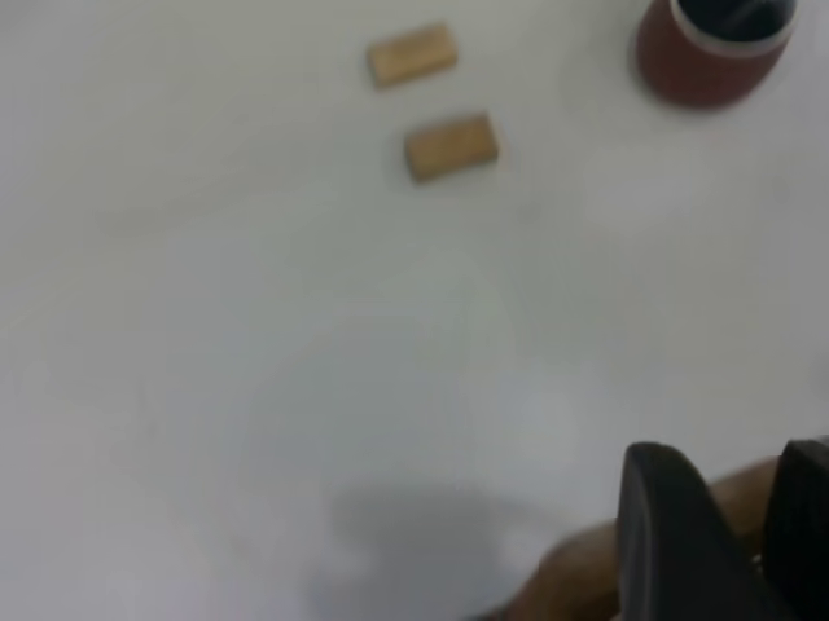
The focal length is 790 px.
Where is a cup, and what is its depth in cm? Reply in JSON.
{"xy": [706, 66], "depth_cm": 50.2}
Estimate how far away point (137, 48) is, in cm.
60.1
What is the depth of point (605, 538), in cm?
50.8
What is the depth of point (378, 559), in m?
0.523
